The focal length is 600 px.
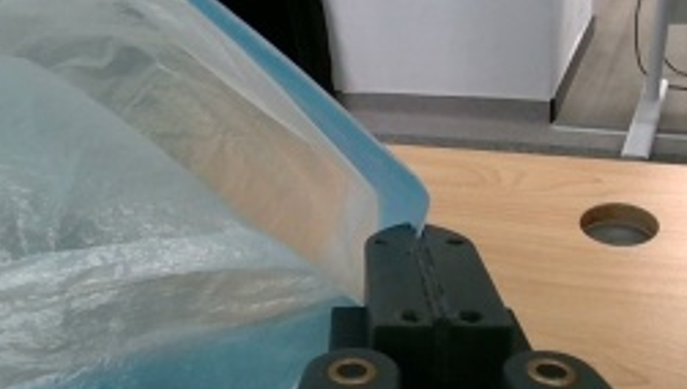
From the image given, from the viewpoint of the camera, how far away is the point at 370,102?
2068 mm

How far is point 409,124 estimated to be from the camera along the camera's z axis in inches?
78.32

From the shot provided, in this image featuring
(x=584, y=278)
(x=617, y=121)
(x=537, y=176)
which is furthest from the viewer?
(x=617, y=121)

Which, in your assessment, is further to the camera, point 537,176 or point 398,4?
point 398,4

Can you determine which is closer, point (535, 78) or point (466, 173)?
point (466, 173)

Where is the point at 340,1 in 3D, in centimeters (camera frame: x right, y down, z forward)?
(-0.7, -60.4, 192.4)

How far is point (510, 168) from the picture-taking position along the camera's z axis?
48.1cm

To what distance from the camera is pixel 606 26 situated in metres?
2.415

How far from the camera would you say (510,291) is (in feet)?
1.181

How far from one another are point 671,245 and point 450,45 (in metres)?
1.569

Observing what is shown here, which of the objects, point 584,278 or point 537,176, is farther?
point 537,176

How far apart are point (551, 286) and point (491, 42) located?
1.565 metres

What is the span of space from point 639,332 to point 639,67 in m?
2.010

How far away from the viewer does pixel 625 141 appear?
1.661m

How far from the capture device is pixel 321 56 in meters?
2.012

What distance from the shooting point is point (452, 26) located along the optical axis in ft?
5.972

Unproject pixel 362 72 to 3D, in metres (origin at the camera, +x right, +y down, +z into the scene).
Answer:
(0.066, -0.404, 2.029)

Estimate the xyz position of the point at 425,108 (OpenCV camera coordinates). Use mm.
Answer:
(274, -283, 1997)

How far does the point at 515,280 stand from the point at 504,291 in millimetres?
12

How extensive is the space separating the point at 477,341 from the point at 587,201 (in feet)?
1.247

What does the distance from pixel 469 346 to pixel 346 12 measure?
1951 millimetres

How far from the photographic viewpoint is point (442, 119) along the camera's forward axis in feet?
6.468

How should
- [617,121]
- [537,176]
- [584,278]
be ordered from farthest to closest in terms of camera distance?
1. [617,121]
2. [537,176]
3. [584,278]
